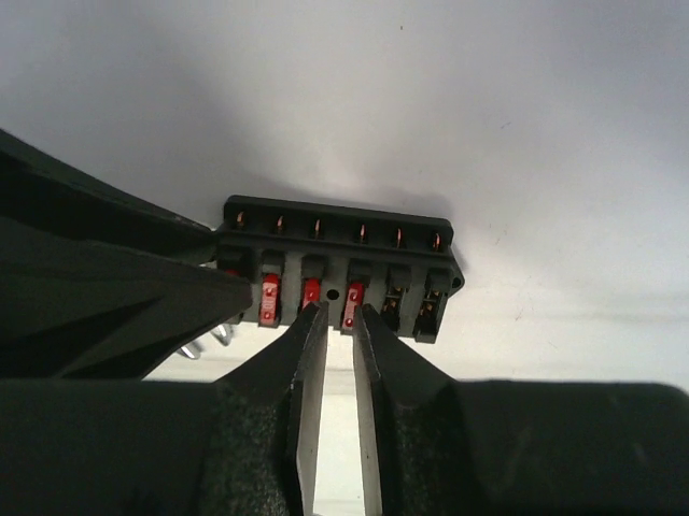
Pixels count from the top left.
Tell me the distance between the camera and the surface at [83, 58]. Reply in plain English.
Depth: 5.9 inches.
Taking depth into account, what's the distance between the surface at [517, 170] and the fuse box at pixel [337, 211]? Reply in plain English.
Close to 2.9 inches.
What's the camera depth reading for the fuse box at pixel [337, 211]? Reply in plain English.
Depth: 6.7 inches.
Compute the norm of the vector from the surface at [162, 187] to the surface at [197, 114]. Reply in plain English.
Estimated: 1.4 inches.
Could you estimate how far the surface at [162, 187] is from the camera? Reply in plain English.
I'd estimate 6.8 inches.
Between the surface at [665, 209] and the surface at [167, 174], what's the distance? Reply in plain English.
About 8.2 inches.
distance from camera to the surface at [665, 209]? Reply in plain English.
About 6.9 inches from the camera.
